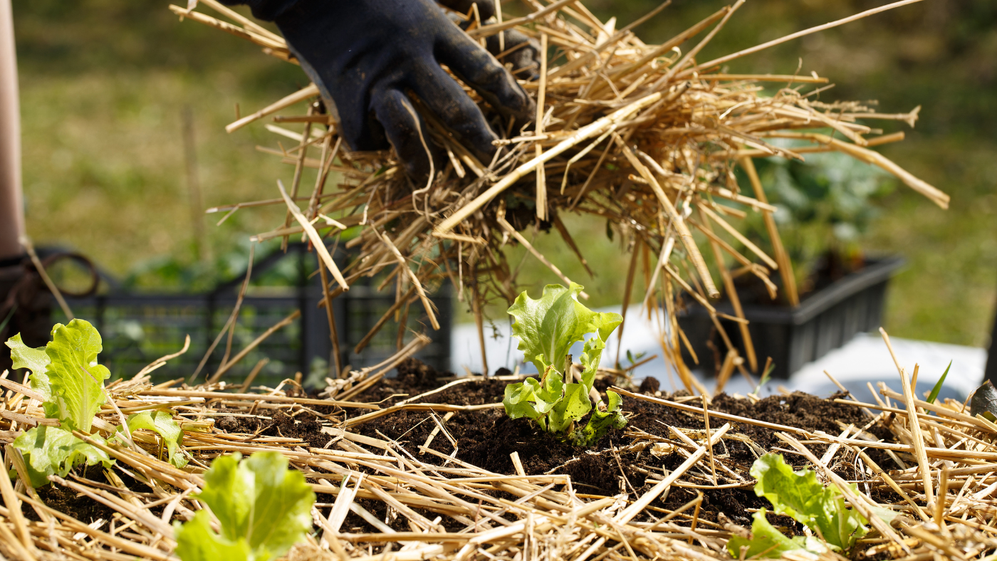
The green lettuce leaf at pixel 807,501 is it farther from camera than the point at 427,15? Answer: No
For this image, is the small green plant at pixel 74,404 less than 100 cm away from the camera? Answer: Yes
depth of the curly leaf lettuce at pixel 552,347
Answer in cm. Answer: Depth: 62.0 cm.
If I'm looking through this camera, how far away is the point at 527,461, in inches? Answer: Estimated at 23.7 in.
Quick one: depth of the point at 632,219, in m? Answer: Maybe 0.764 m.
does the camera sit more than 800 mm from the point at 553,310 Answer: No
